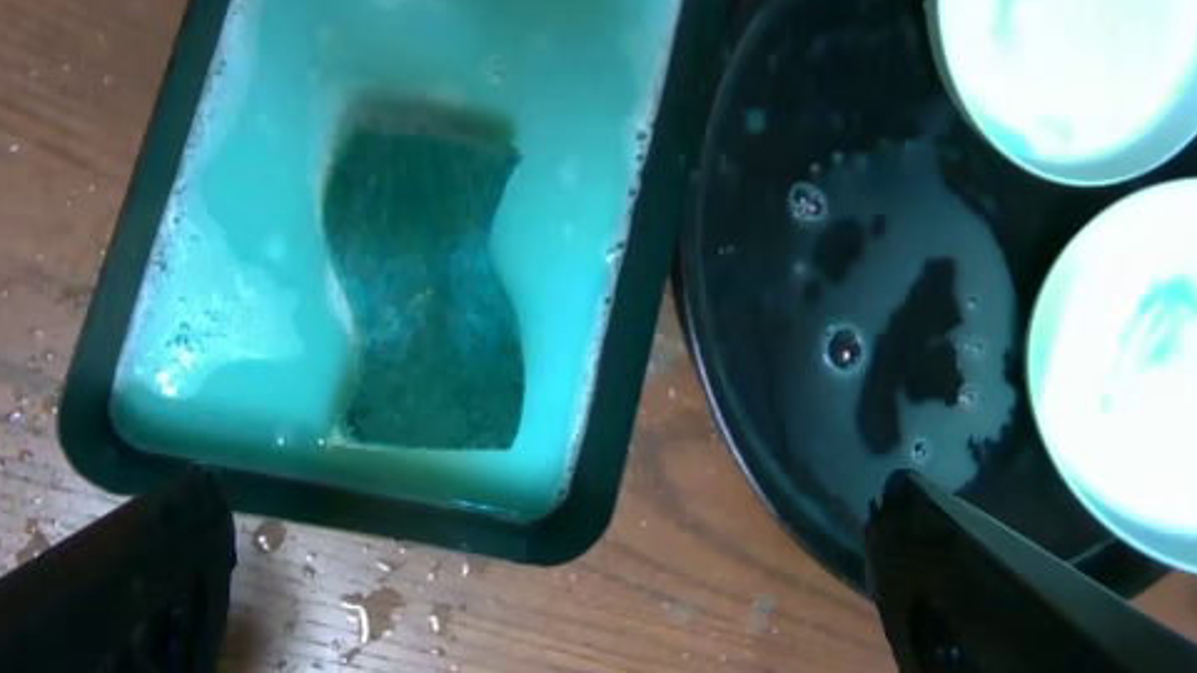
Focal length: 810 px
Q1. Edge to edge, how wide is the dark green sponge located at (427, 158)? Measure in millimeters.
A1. 58

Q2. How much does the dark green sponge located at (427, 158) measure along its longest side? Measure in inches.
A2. 5.1

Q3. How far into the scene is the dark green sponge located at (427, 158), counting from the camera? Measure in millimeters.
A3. 302

